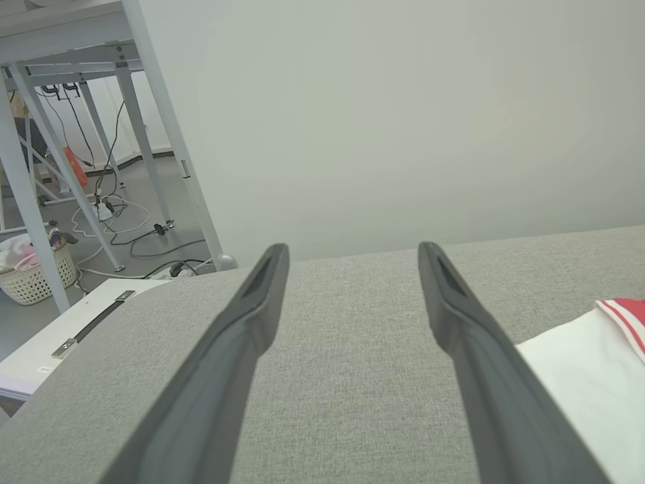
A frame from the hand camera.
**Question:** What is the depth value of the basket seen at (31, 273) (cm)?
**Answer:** The camera is 108.4 cm from the basket seen at (31, 273).

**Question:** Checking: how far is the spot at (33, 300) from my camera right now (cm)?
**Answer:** I'd say 113.1 cm.

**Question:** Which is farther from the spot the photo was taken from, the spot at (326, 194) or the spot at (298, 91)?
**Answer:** The spot at (326, 194) is further.

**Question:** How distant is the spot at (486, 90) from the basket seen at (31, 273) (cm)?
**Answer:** That's roughly 138.4 cm.

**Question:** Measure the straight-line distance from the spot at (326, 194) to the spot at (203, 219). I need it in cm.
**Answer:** Just about 26.2 cm.

